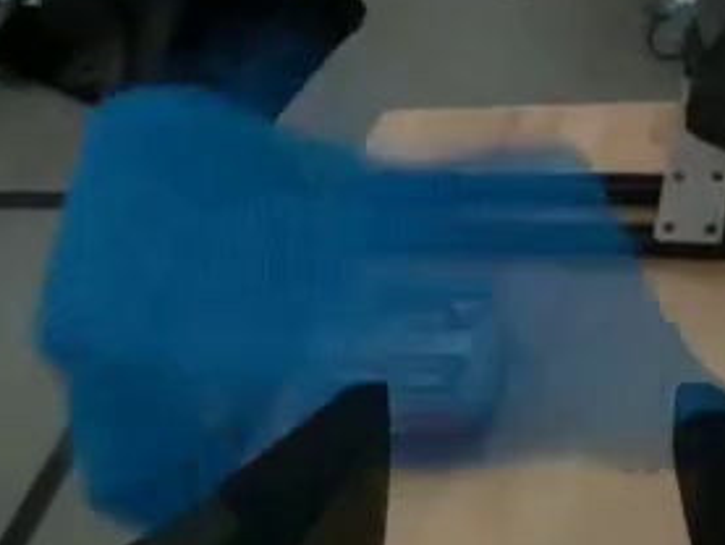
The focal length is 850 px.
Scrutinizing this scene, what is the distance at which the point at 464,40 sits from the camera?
7.796 feet

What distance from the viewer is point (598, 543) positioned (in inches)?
19.97

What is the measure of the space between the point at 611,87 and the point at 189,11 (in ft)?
6.44

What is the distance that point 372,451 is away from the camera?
8.9cm

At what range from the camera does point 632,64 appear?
205.1 cm

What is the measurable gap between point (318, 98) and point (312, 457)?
241.7cm

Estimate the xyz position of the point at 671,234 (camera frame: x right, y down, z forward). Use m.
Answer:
(0.233, -0.029, 0.616)

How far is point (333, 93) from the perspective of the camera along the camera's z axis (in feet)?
7.95

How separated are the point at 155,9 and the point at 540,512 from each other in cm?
42.4

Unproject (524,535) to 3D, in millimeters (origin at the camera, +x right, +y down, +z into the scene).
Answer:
(104, 167, 529)

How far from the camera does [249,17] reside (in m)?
0.21

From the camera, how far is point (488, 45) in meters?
2.33

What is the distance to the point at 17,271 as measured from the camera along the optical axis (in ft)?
7.85

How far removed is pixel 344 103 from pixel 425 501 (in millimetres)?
1913

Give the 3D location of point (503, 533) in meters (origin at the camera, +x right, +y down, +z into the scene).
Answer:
(0.091, 0.167, 0.534)

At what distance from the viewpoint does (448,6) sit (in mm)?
2538
